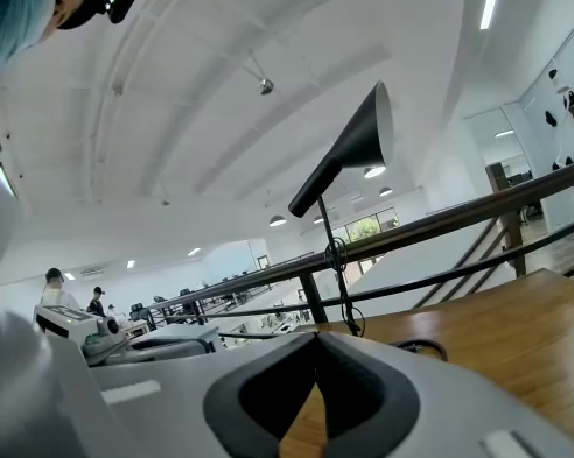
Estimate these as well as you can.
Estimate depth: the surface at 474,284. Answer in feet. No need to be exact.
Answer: 4
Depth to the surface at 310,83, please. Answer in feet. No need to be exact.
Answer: 9
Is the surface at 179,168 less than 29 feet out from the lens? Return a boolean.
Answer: True
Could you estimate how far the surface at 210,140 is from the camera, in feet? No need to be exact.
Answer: 11
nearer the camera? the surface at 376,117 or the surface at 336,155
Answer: surface at 376,117
